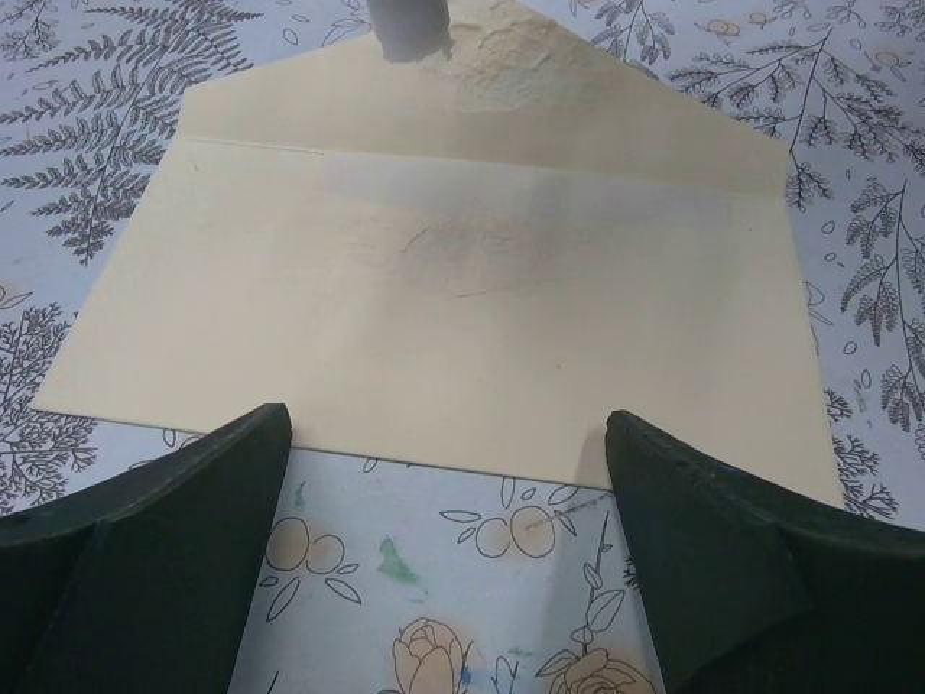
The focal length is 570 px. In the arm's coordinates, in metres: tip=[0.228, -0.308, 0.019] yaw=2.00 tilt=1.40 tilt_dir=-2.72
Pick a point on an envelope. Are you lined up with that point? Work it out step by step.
Envelope: at (467, 252)
Going straight down, the gripper lands at: (446, 429)
Error right in the image ≈ 0.006 m
Error up in the image ≈ 0.060 m
Image right, in the arm's axes = (cos(yaw), sin(yaw)) = (cos(2.00), sin(2.00)) = (-0.416, 0.909)
Image up, in the arm's axes = (-sin(yaw), cos(yaw)) = (-0.909, -0.416)
Move = error right × image right + error up × image up = 0.006 × (-0.416, 0.909) + 0.060 × (-0.909, -0.416) = (-0.057, -0.020) m
Target = tip + move = (0.228, -0.308) + (-0.057, -0.020) = (0.171, -0.328) m
Distance to move = √((-0.057)² + (-0.020)²) = 0.060 m
Lined up (within 0.02 m)? 0.060 ≥ 0.02, so no
